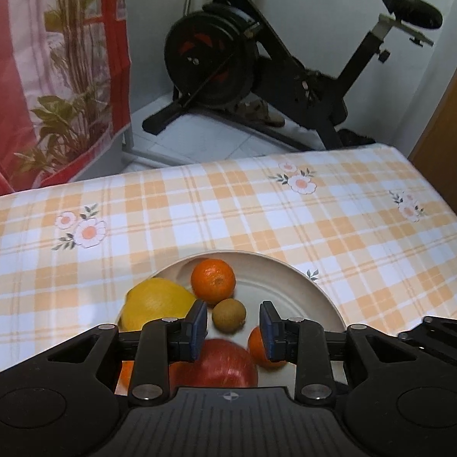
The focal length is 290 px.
If a hand at the photo's centre retreats from the yellow lemon, does it go right or left? right
Is the yellow lemon's pixel x-coordinate less than half the image width? yes
